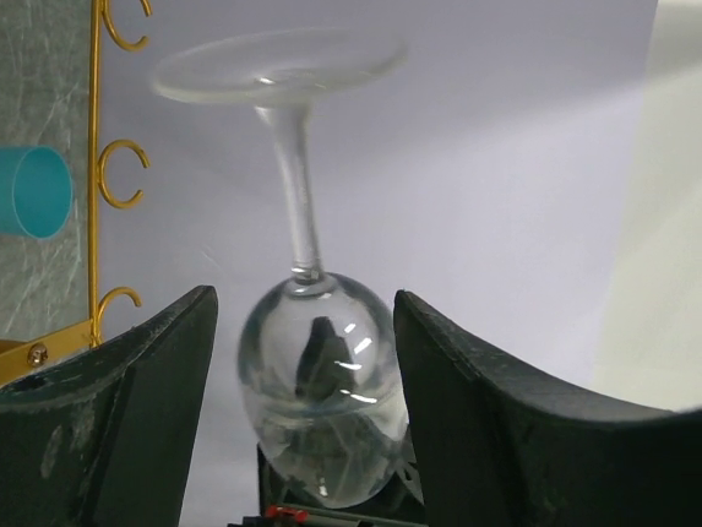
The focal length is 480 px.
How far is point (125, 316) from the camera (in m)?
0.852
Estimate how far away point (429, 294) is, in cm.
78.6
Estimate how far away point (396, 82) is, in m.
0.759
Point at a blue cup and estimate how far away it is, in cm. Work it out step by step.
Pixel: (11, 190)
Edge pixels: (12, 147), (12, 233)
Span in pixels = 233 - 147 = 86 px
Actual span ≈ 7.5 cm
Distance from the camera = focal length * actual span / span in pixels = 480 * 7.5 / 86 = 41.9 cm
